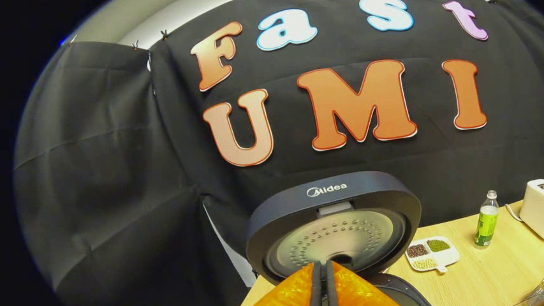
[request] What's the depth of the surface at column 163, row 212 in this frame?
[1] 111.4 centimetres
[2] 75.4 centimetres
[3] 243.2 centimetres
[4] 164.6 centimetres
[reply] 2
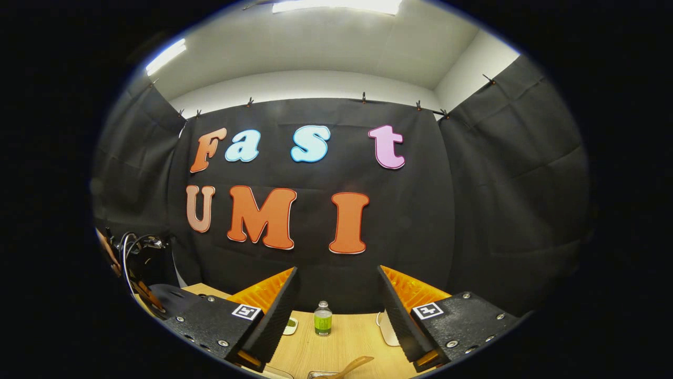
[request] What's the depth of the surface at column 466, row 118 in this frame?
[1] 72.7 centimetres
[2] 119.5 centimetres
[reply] 1
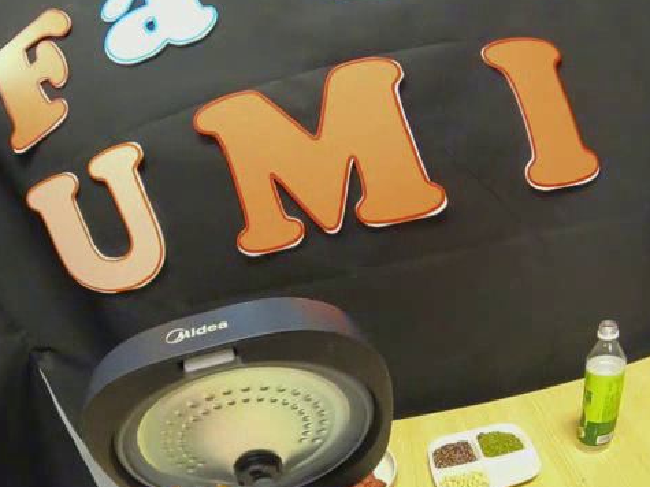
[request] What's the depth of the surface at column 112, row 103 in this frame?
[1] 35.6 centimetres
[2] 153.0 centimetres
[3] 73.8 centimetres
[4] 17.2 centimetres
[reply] 3
